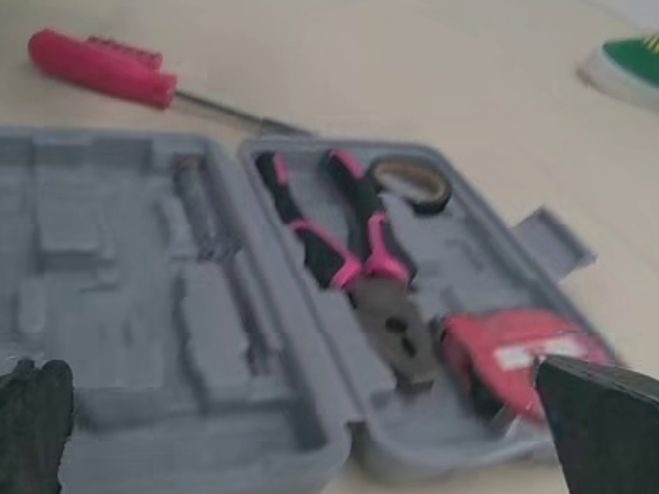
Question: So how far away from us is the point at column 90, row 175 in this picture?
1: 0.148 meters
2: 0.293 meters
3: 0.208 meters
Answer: 2

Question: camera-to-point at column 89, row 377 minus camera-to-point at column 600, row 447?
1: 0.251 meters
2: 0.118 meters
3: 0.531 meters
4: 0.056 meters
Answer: 2

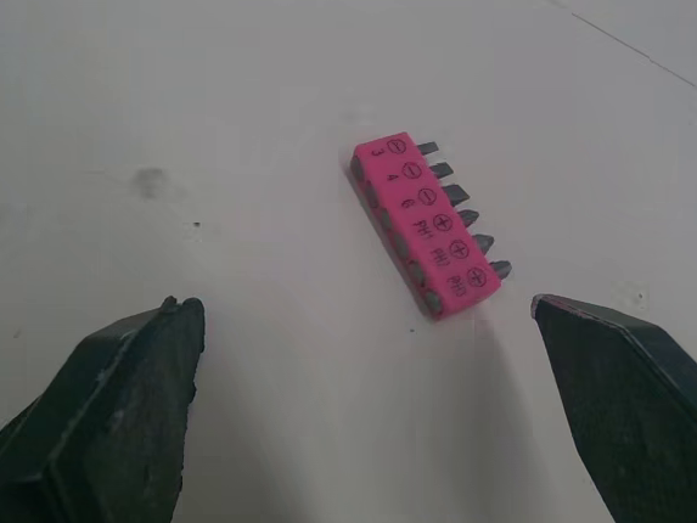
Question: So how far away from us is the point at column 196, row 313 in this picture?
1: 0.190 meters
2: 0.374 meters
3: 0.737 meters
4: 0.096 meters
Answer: 4

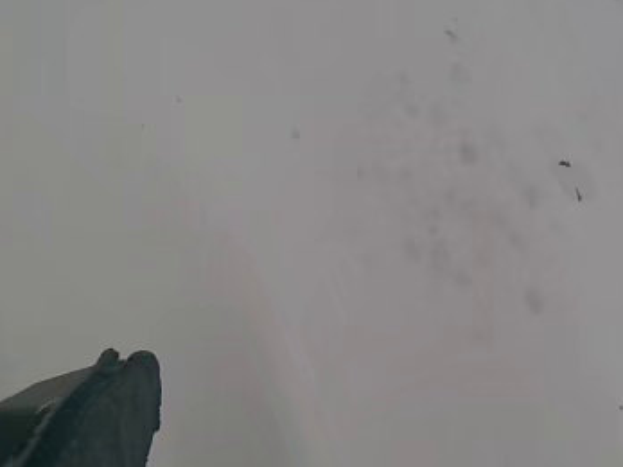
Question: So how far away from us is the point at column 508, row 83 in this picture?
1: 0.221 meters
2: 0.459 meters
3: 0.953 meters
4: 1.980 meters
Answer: 1

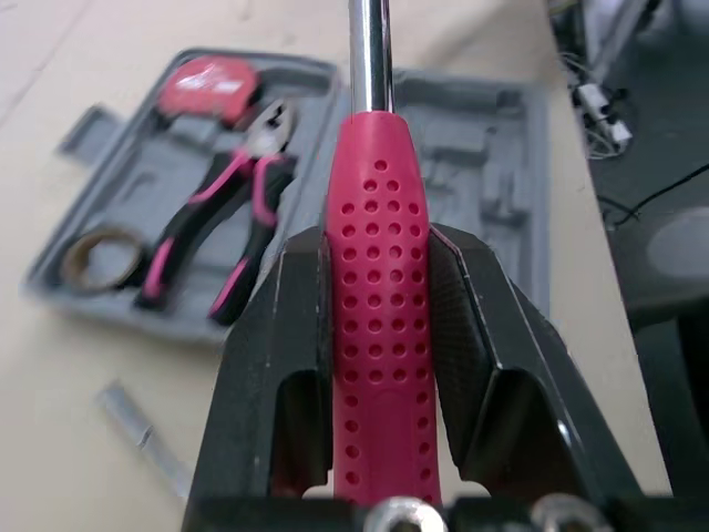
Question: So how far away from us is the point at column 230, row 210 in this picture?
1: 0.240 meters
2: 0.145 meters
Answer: 1

